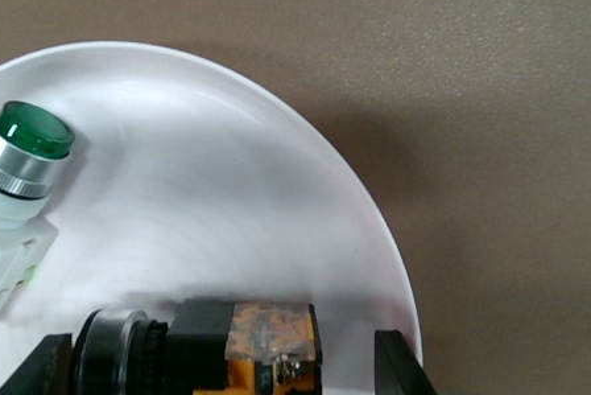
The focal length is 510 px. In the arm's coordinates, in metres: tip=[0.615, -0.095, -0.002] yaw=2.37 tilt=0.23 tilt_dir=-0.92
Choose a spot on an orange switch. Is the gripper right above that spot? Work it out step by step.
Orange switch: pixel (189, 373)
Spot straight below the gripper: (224, 341)
Error right in the image ≈ -0.001 m
Error up in the image ≈ 0.004 m
Image right, in the arm's axes = (cos(yaw), sin(yaw)) = (cos(2.37), sin(2.37)) = (-0.717, 0.697)
Image up, in the arm's axes = (-sin(yaw), cos(yaw)) = (-0.697, -0.717)
Move = error right * image right + error up * image up = -0.001 * (-0.717, 0.697) + 0.004 * (-0.697, -0.717) = (-0.002, -0.004) m
Goal = tip + move = (0.615, -0.095) + (-0.002, -0.004) = (0.613, -0.099) m
Distance to move = sqrt((-0.002)^2 + (-0.004)^2) = 0.004 m
Lined up (within 0.02 m)? 0.004 < 0.02, so yes
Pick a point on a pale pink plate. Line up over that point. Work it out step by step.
Pale pink plate: pixel (228, 167)
Spot straight below the gripper: (224, 341)
Error right in the image ≈ 0.001 m
Error up in the image ≈ 0.056 m
Image right, in the arm's axes = (cos(yaw), sin(yaw)) = (cos(2.37), sin(2.37)) = (-0.717, 0.697)
Image up, in the arm's axes = (-sin(yaw), cos(yaw)) = (-0.697, -0.717)
Move = error right * image right + error up * image up = 0.001 * (-0.717, 0.697) + 0.056 * (-0.697, -0.717) = (-0.040, -0.039) m
Goal = tip + move = (0.615, -0.095) + (-0.040, -0.039) = (0.575, -0.134) m
Distance to move = sqrt((-0.040)^2 + (-0.039)^2) = 0.056 m
Lined up to begin with (within 0.02 m)? 0.056 >= 0.02, so no
